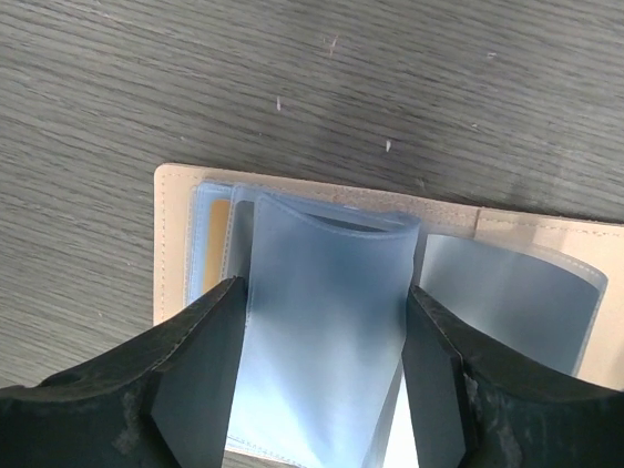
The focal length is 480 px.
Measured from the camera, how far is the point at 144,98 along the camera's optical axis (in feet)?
0.49

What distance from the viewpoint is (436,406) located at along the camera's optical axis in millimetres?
98

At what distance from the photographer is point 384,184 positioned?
14.5cm

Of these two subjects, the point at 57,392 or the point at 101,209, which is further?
the point at 101,209

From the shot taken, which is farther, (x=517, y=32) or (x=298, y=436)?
(x=298, y=436)

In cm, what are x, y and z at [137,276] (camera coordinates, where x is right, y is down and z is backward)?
(-6.1, 1.5, -17.0)

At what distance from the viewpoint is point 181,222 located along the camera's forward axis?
0.16 meters

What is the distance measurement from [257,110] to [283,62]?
0.02m

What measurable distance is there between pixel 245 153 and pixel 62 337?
10.5 cm

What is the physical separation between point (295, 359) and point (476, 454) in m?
0.09

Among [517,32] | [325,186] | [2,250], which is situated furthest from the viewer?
[2,250]

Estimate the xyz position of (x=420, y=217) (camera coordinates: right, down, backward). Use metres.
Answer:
(0.033, -0.005, -0.144)

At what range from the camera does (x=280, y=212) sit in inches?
5.65

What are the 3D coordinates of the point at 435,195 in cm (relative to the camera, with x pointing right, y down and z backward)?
(3.7, -1.1, -14.3)

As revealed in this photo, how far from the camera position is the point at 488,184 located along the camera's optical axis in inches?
5.49

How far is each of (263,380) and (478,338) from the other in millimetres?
88

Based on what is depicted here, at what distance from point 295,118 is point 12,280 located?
12.4 cm

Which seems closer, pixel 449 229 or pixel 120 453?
pixel 120 453

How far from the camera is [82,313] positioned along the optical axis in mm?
180

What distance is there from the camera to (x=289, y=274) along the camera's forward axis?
0.483 ft

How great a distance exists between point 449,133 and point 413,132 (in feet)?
0.03

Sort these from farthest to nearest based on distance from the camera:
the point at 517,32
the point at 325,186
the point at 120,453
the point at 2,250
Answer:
the point at 2,250
the point at 325,186
the point at 517,32
the point at 120,453

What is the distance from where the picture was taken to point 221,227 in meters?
0.15
